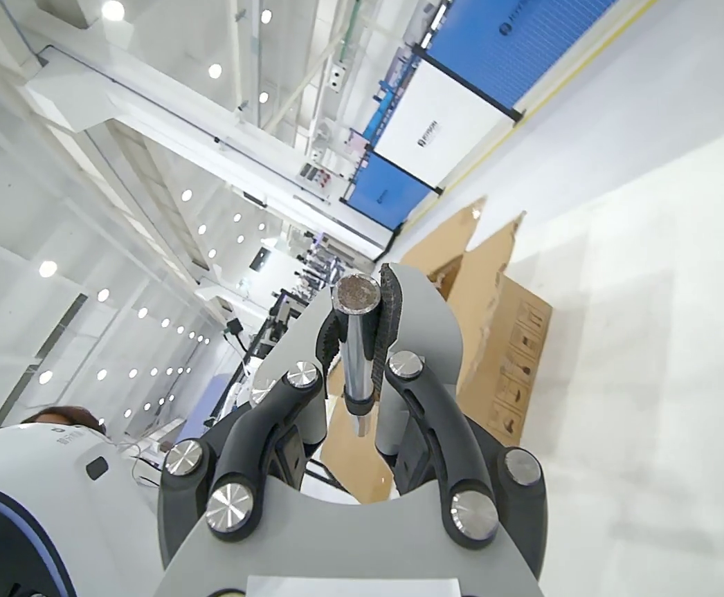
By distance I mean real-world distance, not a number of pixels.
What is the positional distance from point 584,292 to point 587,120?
6.436ft

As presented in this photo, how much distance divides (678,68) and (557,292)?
1.687 metres

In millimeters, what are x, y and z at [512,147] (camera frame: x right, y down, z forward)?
(1253, -1275, 2696)

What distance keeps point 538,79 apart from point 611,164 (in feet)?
5.635

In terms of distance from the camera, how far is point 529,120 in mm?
2636

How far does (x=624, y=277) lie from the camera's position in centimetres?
39.9

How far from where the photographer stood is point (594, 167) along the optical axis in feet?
5.140

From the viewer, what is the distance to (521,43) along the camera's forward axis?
2.415 meters

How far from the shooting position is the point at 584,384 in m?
0.385

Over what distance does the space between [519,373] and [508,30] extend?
3.062 meters

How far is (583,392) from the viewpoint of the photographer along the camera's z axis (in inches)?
14.96

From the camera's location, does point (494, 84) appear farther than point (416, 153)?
No

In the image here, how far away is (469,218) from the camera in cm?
50.8

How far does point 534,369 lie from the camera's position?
18.10 inches

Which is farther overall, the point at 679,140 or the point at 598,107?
the point at 598,107

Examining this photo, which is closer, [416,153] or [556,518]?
[556,518]

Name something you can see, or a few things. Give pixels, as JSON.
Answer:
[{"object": "metal rod", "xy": [356, 337]}]

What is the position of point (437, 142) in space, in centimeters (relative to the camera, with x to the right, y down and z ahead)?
(81.2, -175.9, 364.2)
